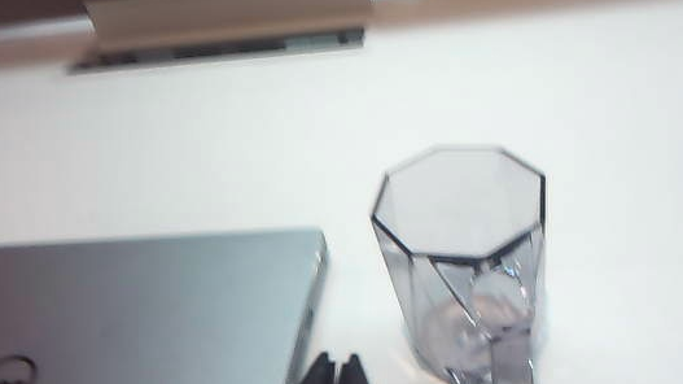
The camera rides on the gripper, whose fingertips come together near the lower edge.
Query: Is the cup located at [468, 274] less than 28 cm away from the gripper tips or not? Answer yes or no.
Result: Yes
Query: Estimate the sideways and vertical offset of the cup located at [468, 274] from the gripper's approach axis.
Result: Right: 3.6 cm and down: 8.4 cm
